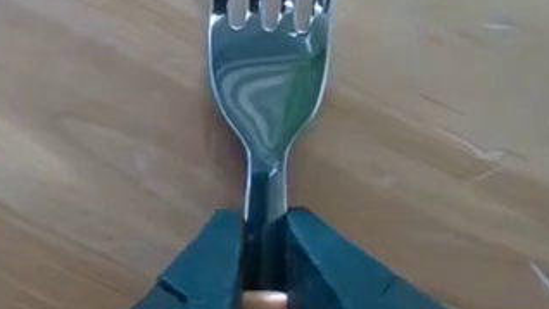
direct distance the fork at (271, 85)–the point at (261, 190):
2 cm
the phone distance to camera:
Not in view
